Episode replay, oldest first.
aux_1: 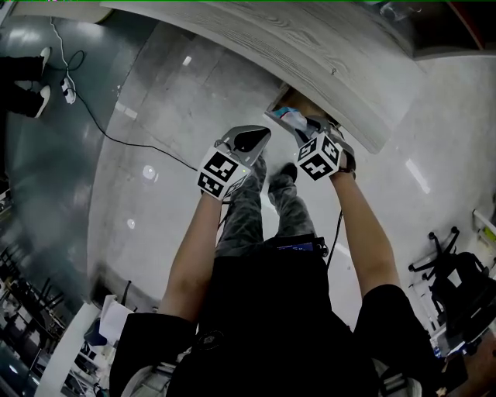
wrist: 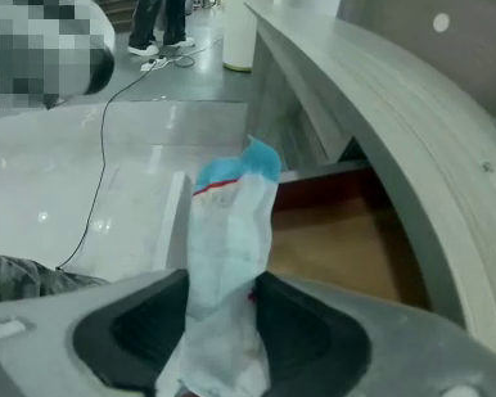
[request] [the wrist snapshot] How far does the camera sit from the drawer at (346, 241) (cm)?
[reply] 18.8cm
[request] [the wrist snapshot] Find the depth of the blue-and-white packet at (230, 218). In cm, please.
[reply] 9.5cm
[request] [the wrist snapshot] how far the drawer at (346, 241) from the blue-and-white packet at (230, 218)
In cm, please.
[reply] 14.7cm
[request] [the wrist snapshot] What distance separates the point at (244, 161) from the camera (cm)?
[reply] 9.8cm
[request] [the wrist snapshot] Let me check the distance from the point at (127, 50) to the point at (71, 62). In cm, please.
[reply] 175.6cm
